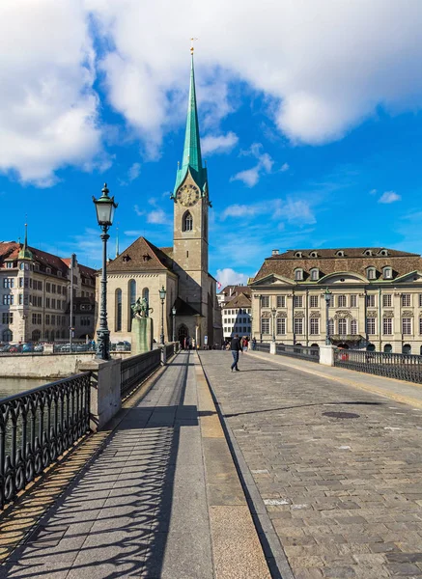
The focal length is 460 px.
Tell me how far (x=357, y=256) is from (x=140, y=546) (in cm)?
7850

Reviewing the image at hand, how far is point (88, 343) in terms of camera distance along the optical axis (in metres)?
58.0

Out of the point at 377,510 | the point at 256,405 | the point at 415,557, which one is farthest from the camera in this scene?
the point at 256,405

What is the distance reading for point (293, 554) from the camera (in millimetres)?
3783

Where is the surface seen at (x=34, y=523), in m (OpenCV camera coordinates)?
(-1.61, 2.14, 4.24)

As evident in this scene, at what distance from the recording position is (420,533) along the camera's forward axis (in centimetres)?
415

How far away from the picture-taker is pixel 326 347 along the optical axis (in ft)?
89.1

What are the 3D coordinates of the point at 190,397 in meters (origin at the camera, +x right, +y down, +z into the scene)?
(-0.57, 3.04, 13.10)

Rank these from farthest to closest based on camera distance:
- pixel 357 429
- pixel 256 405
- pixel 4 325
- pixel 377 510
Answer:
1. pixel 4 325
2. pixel 256 405
3. pixel 357 429
4. pixel 377 510

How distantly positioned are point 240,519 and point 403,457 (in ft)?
11.3

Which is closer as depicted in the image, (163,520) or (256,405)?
(163,520)

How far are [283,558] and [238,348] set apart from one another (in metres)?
18.5

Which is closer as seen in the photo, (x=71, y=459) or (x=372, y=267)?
(x=71, y=459)

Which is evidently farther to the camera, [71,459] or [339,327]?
[339,327]

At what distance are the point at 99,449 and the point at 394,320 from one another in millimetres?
73017

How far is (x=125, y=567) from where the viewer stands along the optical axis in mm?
3432

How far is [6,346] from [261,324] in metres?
38.2

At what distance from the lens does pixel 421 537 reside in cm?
407

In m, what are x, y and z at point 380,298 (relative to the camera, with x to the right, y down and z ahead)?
(26.97, 1.46, 73.69)

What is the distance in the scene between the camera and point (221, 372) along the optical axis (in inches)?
892

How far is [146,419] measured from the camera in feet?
31.1

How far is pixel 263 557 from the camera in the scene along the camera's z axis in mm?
3541

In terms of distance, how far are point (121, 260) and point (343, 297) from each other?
3596 centimetres
